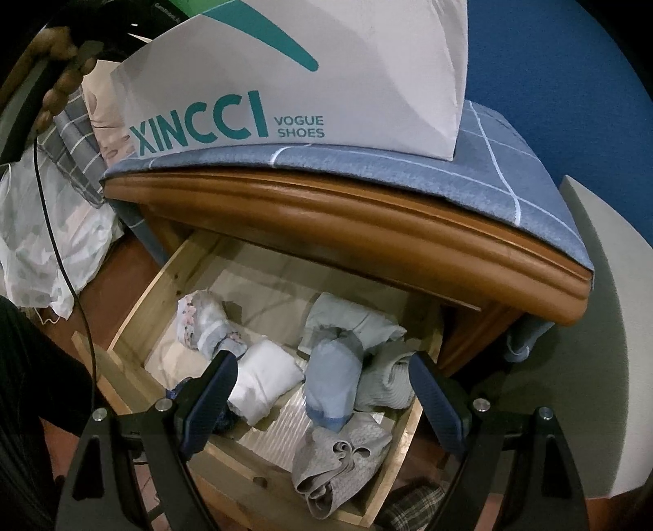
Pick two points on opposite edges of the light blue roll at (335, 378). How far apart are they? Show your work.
Real size ≈ 5.3 cm
Opposite edges: (304, 372), (358, 384)
Size in the image = sqrt((358 - 304)^2 + (384 - 372)^2) = 55 px
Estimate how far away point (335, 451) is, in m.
0.154
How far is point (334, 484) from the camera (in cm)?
13.9
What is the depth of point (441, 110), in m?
0.104
